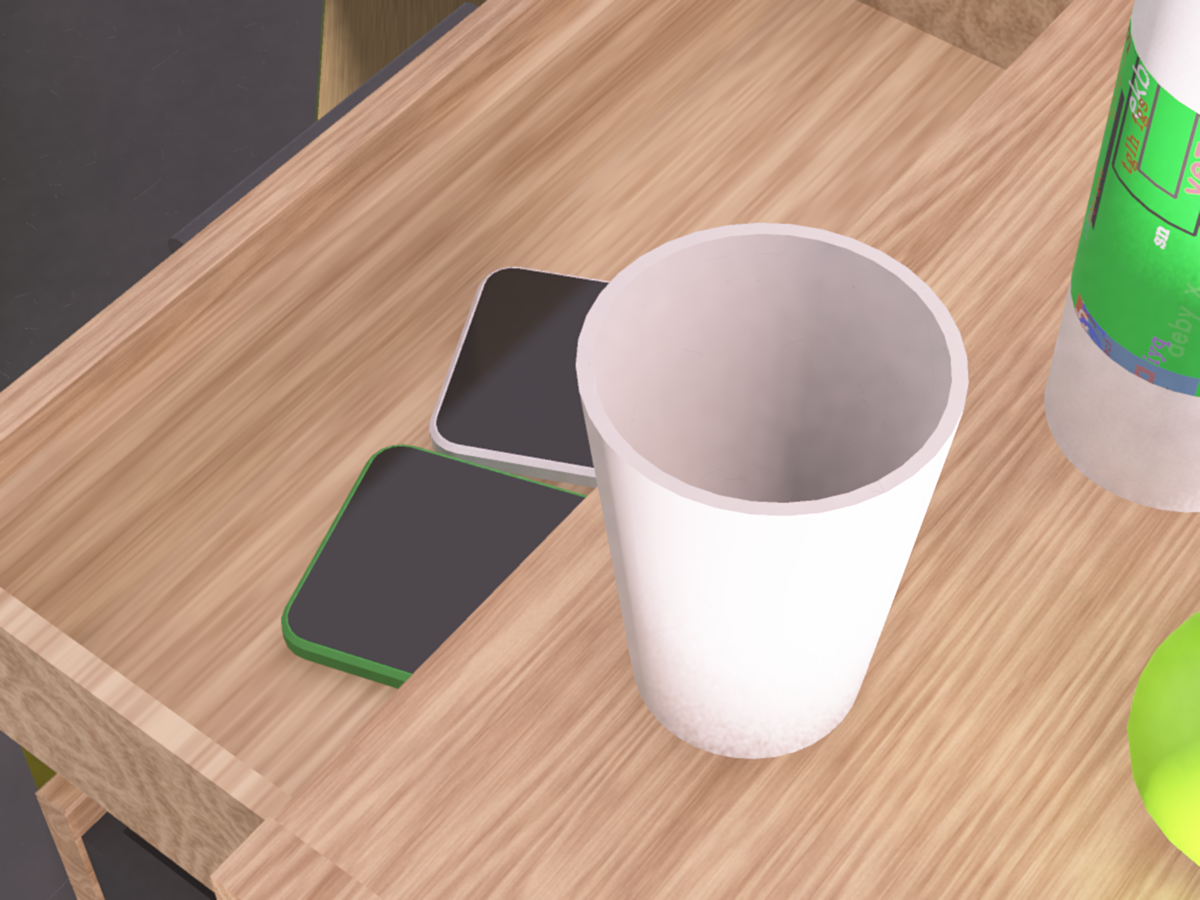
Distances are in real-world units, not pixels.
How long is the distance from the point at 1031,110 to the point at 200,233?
22.7 cm

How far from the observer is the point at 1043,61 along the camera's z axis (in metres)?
0.606

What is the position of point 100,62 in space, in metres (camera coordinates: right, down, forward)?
(-0.618, -0.479, 2.719)

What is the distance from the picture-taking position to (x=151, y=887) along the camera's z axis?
598 mm

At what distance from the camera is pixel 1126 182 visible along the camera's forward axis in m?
0.451

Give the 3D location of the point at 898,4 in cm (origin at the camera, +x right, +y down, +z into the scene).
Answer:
(10.4, -15.5, 76.4)

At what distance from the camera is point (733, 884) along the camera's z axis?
1.466 ft

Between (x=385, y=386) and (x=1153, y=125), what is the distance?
0.290 meters

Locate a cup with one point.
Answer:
[773, 418]

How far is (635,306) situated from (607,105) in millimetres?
294

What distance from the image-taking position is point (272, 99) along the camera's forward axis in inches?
105.28

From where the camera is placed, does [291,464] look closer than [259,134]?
Yes

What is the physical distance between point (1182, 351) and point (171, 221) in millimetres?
2179

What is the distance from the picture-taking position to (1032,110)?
593 millimetres

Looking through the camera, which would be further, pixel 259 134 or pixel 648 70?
pixel 259 134

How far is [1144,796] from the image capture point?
43.4cm

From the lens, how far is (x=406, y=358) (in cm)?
67.0
